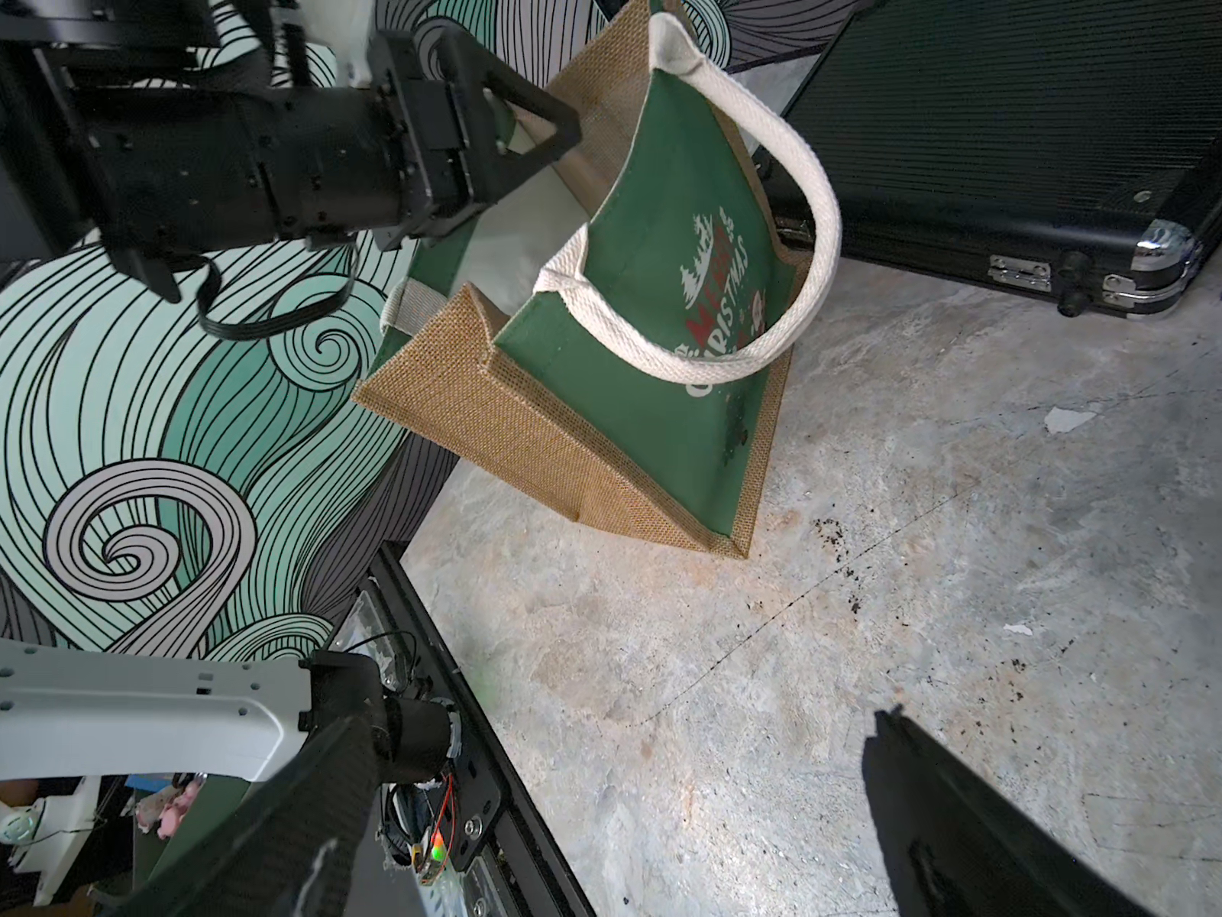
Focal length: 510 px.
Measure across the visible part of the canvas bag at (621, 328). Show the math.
True size ≈ 30.0 cm
Endpoints: (530, 495), (750, 94)
Size in the image = √((750 − 530)² + (495 − 94)²) = 457 px
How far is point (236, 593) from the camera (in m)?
0.634
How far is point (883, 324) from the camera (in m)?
0.381
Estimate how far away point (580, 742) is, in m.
0.400
